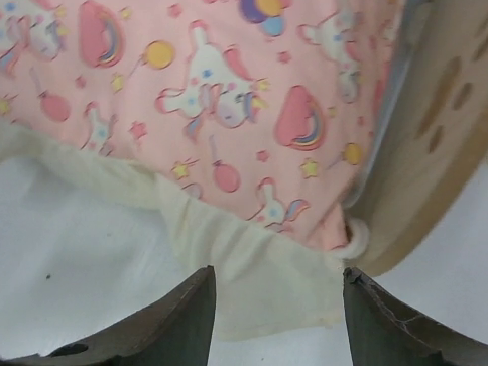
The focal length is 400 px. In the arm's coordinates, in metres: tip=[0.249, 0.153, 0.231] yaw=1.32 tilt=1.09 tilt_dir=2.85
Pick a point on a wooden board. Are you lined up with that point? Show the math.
Wooden board: at (484, 34)
Spot straight below the gripper: (266, 290)
Offset right in the image: about 0.107 m
Offset up in the image: about 0.123 m
Image right, in the arm's axes = (cos(yaw), sin(yaw)) = (cos(1.32), sin(1.32)) = (0.248, 0.969)
Image up, in the arm's axes = (-sin(yaw), cos(yaw)) = (-0.969, 0.248)
Move = offset right * image right + offset up * image up = 0.107 * (0.248, 0.969) + 0.123 * (-0.969, 0.248) = (-0.093, 0.134) m
New position = tip + move = (0.249, 0.153) + (-0.093, 0.134) = (0.156, 0.287) m
Distance to move = sqrt((-0.093)^2 + 0.134^2) = 0.163 m
Lined up (within 0.02 m)? 0.163 >= 0.02, so no
